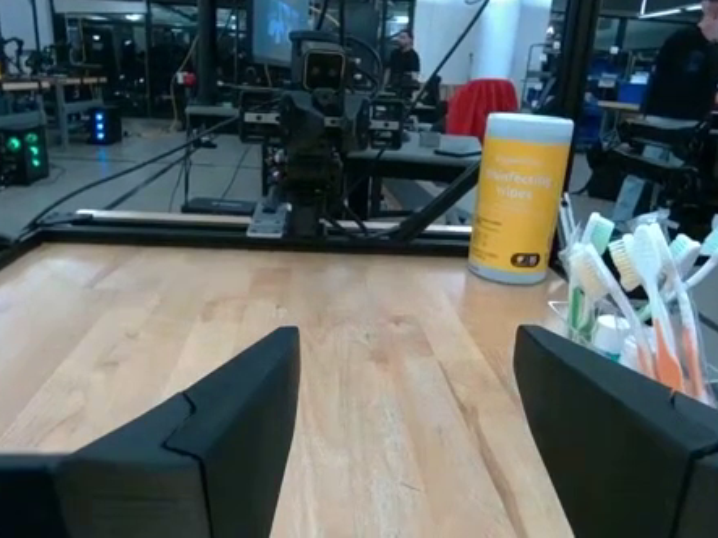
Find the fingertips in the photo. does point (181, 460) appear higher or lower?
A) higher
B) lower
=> B
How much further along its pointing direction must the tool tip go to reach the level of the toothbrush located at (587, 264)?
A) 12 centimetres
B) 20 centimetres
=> B
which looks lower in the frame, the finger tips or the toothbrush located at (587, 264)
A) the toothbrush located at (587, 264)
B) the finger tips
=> B
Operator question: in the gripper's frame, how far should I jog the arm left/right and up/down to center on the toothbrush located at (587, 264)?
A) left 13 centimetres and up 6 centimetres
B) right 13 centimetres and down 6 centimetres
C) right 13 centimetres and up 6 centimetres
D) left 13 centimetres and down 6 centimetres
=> B
